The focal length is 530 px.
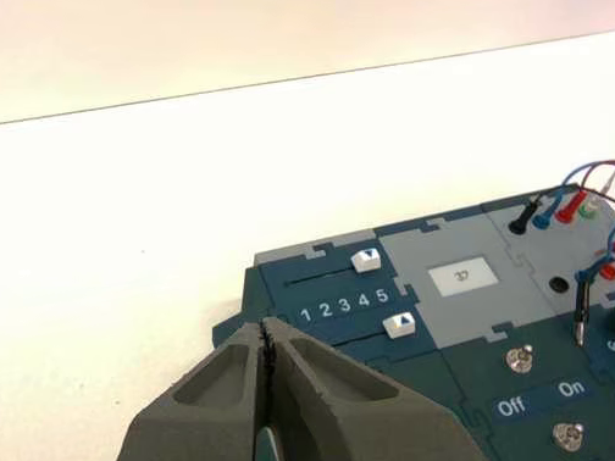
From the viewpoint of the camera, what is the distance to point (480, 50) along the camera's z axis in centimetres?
75.0

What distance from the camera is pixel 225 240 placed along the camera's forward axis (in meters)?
0.51

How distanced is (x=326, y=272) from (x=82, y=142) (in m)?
0.33

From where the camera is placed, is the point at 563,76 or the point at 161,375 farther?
the point at 563,76

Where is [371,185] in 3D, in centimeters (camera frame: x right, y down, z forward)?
(6.4, -4.6, 57.4)

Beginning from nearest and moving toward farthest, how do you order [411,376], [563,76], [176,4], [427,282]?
[411,376] → [427,282] → [176,4] → [563,76]

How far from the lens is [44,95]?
1.815 ft

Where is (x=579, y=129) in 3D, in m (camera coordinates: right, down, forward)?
(0.312, -0.117, 0.674)

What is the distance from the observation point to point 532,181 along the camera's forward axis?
609 mm

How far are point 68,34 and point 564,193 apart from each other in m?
0.49

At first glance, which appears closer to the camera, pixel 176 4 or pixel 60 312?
pixel 60 312

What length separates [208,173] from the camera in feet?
1.82

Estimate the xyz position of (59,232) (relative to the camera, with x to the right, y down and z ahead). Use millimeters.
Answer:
(-240, 1, 484)

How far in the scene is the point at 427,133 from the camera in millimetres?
636

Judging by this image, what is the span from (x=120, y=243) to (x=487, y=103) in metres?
0.47

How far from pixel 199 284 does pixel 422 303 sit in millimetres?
195

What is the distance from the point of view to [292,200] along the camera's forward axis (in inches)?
21.54

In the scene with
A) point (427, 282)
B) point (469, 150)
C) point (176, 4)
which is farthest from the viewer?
point (469, 150)

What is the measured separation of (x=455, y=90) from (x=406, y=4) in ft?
0.40

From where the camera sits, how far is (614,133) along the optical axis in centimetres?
67.9

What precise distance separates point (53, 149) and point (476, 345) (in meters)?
0.46

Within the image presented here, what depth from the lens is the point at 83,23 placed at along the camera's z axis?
0.52 meters

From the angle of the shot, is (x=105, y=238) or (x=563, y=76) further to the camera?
(x=563, y=76)
